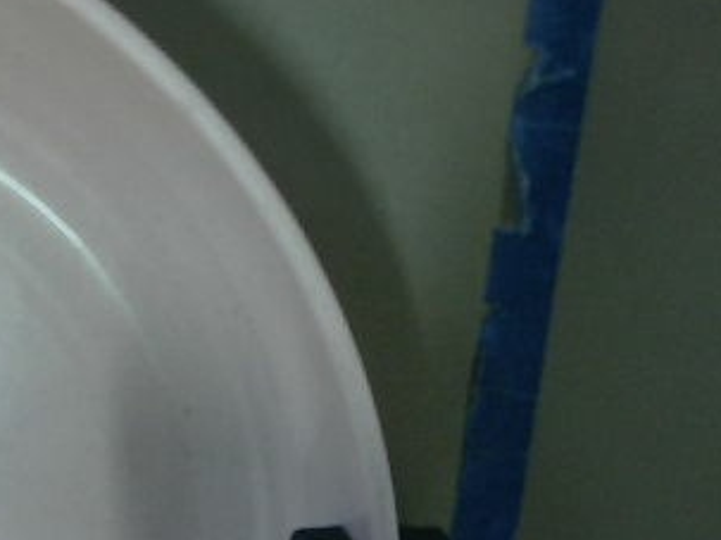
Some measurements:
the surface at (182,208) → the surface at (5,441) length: 4.5 centimetres
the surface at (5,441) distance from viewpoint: 15.7 centimetres
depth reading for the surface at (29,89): 13.9 centimetres
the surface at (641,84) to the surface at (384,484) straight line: 6.6 centimetres
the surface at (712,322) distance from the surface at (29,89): 10.2 centimetres
